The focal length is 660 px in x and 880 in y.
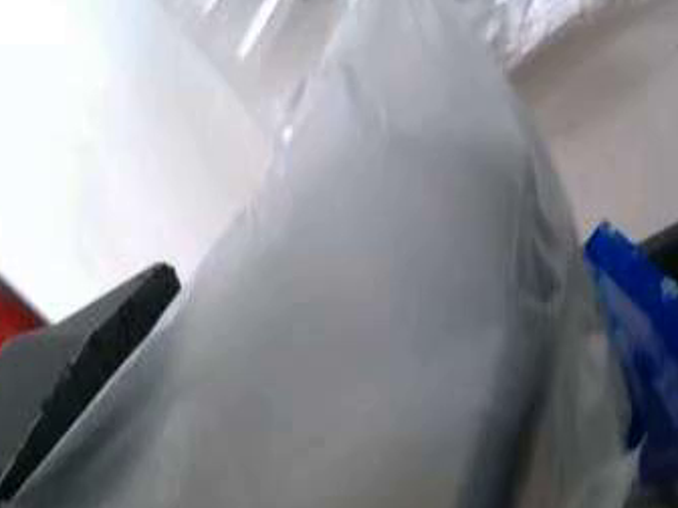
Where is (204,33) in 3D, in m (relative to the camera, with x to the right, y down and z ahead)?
(-0.083, -0.102, 0.416)

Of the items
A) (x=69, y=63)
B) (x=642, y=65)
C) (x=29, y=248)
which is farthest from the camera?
(x=29, y=248)

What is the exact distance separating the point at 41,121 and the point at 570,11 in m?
0.534

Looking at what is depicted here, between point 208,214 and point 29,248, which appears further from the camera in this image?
point 29,248

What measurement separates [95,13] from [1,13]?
0.362ft

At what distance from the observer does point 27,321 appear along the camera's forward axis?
36.91 inches

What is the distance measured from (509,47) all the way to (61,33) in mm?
404

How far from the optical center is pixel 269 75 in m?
0.421

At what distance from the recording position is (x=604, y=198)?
42.8 cm

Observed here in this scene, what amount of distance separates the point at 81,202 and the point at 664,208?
1.859 ft

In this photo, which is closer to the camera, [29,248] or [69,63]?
[69,63]

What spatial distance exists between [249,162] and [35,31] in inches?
8.12

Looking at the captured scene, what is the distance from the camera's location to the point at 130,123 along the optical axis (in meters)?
0.602

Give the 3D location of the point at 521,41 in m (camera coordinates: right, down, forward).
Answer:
(0.092, -0.080, 0.326)

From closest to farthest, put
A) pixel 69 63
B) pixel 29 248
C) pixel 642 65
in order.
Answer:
pixel 642 65
pixel 69 63
pixel 29 248

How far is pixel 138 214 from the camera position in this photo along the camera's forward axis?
0.678 m

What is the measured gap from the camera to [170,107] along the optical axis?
1.859 ft

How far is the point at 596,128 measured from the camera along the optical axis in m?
0.402

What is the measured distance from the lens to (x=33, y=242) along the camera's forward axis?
80.6 cm

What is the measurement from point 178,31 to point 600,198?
1.063ft

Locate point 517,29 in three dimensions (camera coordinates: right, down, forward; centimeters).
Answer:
(8.9, -8.4, 32.5)

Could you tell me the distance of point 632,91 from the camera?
1.251 feet
